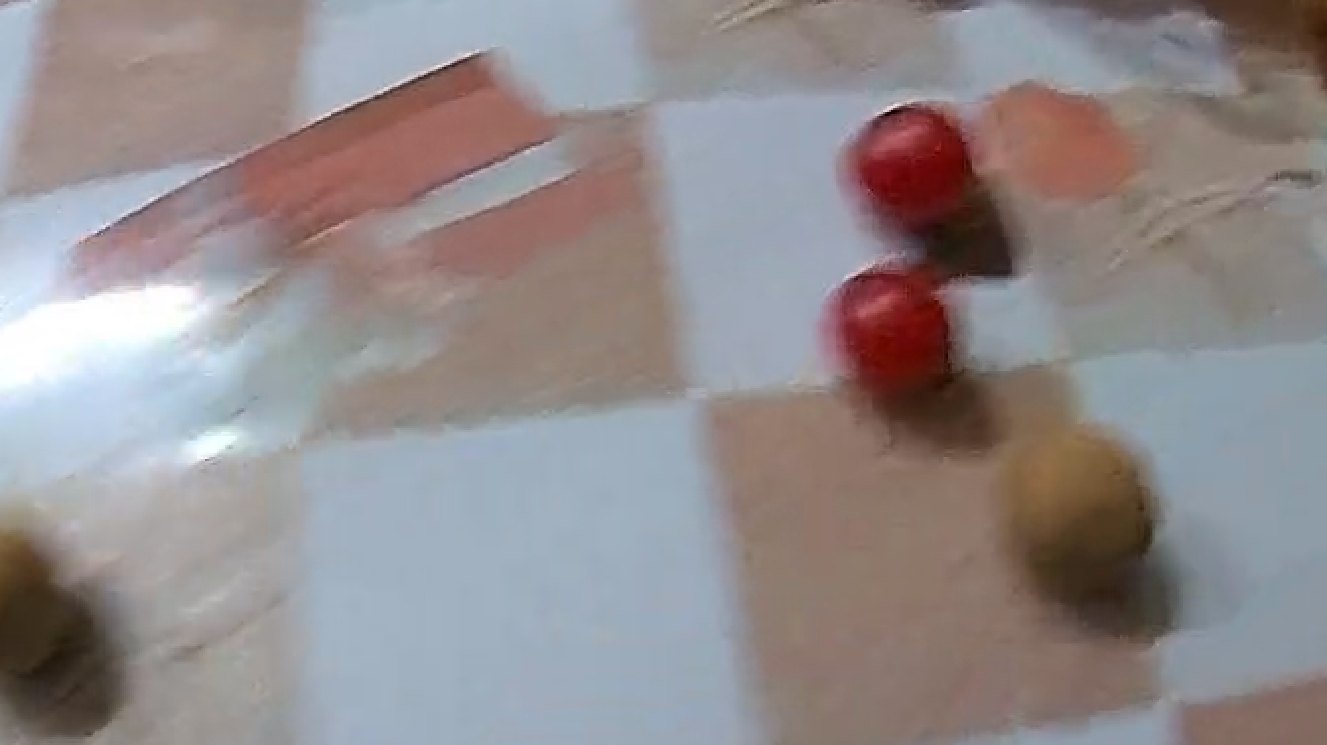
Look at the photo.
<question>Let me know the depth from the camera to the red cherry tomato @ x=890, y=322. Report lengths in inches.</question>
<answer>Around 7.5in</answer>
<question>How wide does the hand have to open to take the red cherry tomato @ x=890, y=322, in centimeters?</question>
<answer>Around 2.0cm</answer>
